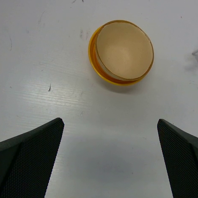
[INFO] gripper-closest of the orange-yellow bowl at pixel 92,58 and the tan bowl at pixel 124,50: the orange-yellow bowl
